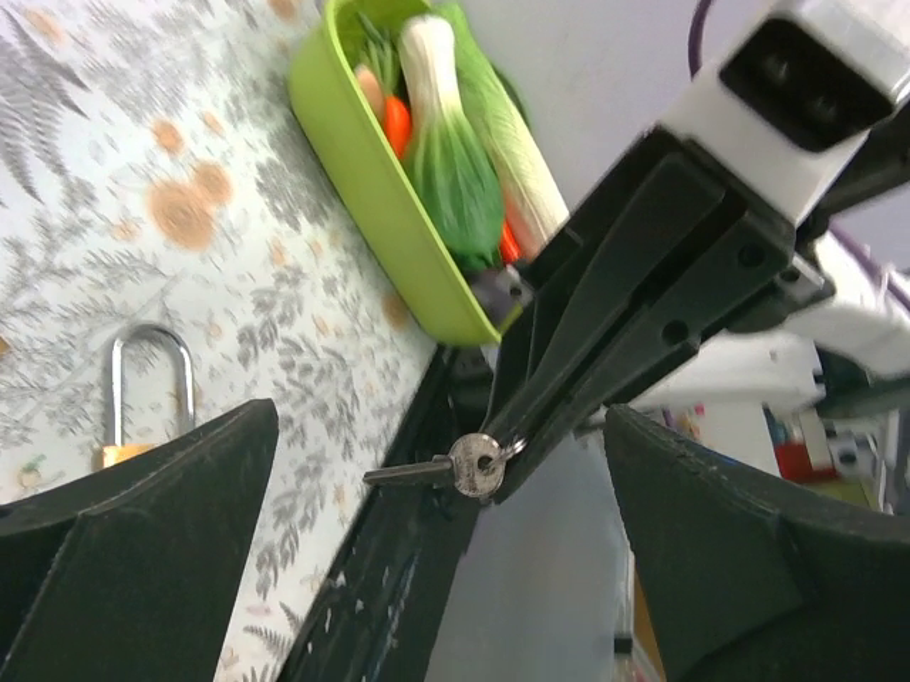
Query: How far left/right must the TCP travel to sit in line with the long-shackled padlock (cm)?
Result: left by 16.8
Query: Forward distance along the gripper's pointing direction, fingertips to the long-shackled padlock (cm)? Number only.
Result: 7.2
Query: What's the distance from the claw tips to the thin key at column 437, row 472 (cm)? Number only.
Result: 4.2
